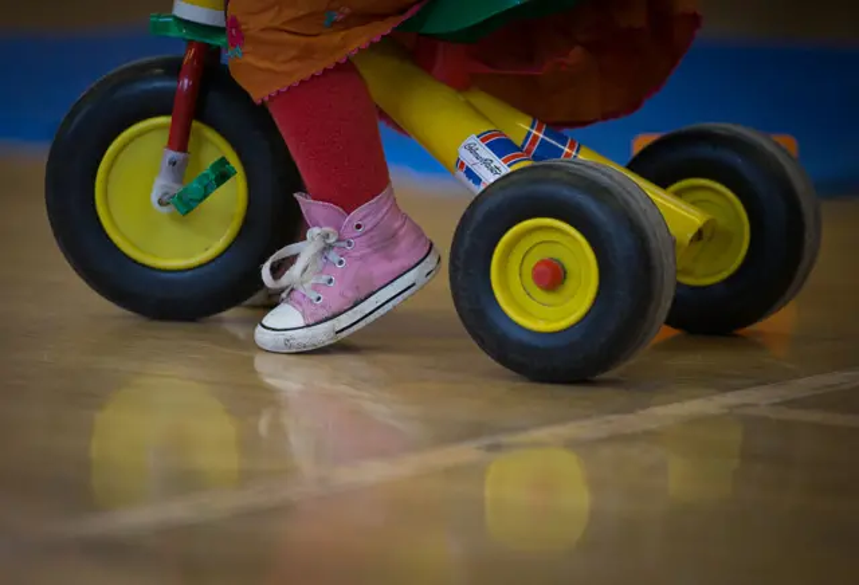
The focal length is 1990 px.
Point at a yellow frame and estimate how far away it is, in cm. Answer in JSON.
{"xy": [482, 116], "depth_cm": 157.3}
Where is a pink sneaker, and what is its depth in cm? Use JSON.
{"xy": [345, 274], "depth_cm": 152.4}
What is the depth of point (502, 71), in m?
1.61
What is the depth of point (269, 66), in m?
1.50
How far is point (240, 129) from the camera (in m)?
1.62
